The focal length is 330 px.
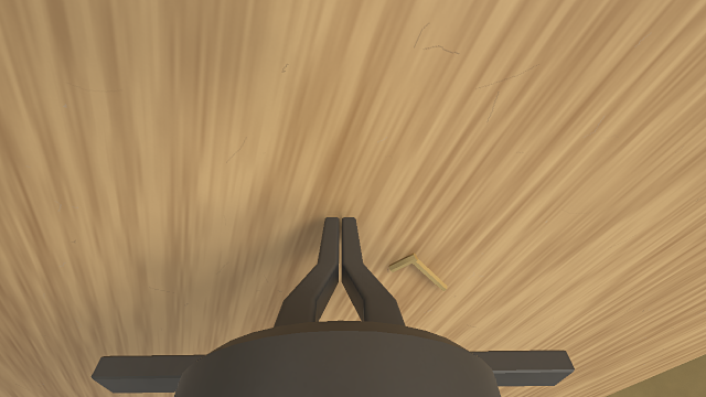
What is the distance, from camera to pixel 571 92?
10.3 cm

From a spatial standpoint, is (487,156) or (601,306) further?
(601,306)

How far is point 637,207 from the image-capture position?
0.143m

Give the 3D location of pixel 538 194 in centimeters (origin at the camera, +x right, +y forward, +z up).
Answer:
(7.5, 13.3, 0.2)

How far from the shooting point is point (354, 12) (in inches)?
3.31

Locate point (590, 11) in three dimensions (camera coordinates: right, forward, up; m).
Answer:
(0.064, 0.088, 0.050)

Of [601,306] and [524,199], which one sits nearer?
[524,199]

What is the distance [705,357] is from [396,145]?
0.593m

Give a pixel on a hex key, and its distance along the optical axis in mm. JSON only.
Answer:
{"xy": [419, 266], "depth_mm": 154}

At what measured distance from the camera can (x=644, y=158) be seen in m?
0.124

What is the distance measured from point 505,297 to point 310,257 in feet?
0.380

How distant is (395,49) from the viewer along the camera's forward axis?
9.1 cm

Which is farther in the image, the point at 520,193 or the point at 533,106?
the point at 520,193

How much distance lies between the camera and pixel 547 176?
0.416ft

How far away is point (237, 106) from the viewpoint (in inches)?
3.89

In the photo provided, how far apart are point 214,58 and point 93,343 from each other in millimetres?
193

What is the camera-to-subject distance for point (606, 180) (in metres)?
0.130

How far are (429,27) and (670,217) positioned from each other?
14.8 cm
